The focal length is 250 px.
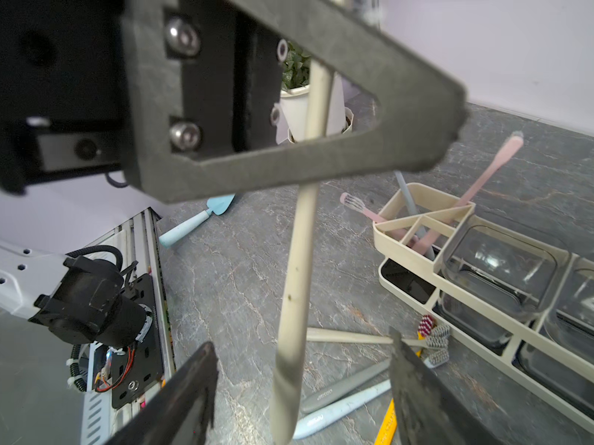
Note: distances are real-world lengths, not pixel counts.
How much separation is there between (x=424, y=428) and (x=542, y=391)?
0.25m

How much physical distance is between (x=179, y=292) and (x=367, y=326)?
0.32 m

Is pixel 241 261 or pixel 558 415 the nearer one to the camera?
pixel 558 415

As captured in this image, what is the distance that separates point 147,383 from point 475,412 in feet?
1.28

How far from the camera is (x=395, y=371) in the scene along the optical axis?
0.09 metres

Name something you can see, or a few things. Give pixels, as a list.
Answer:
- cream toothbrush (300,251)

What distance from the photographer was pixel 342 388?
0.923 feet

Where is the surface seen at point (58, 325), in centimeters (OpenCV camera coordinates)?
(-28.1, 11.3, 30.2)

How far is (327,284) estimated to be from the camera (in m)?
0.36

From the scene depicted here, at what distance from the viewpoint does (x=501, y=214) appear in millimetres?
348

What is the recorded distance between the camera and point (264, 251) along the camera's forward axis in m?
0.44

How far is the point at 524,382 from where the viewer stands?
235mm

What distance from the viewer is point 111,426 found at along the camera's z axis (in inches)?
13.23

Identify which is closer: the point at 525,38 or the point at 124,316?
the point at 124,316

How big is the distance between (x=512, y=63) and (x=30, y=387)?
3.163ft

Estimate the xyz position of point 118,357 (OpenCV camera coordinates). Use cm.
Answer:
(-26.9, 19.0, 38.6)

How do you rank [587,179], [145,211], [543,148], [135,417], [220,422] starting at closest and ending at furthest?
[135,417]
[220,422]
[587,179]
[543,148]
[145,211]

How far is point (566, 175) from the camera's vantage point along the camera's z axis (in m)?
0.35
